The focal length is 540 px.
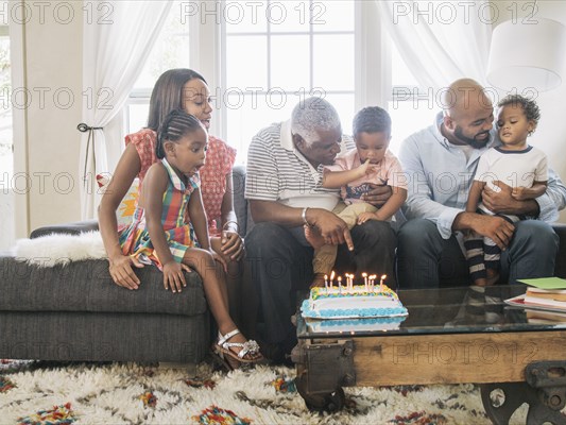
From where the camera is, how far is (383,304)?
143cm

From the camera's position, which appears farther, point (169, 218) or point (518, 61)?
point (518, 61)

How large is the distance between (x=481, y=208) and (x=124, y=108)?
2.33 metres

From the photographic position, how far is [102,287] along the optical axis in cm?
188

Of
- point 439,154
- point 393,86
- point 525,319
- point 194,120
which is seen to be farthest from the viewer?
point 393,86

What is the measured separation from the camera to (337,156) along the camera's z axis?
2.27 metres

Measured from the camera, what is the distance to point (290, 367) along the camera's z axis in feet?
6.28

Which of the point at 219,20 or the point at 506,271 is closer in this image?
the point at 506,271

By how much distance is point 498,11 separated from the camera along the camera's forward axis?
322cm

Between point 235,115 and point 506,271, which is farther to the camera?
point 235,115

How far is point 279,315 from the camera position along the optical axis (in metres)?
1.95

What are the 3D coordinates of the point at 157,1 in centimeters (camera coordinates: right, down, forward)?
(-77, -129, 332)

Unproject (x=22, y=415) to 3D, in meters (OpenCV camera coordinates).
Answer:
(-0.74, 0.58, 1.53)

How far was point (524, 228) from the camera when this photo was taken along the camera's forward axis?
2099 millimetres

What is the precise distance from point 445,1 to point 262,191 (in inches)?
73.6

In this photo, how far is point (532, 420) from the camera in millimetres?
1280

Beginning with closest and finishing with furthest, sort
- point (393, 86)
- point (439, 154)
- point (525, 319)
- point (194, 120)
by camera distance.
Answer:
point (525, 319) → point (194, 120) → point (439, 154) → point (393, 86)

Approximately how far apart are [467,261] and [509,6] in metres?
1.84

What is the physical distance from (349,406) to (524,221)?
3.63 feet

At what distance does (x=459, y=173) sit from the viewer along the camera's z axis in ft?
7.91

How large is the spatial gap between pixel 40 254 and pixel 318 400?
3.66 feet

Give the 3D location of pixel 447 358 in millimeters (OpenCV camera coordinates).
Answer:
(379, 336, 1242)

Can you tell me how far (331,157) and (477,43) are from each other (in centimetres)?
154
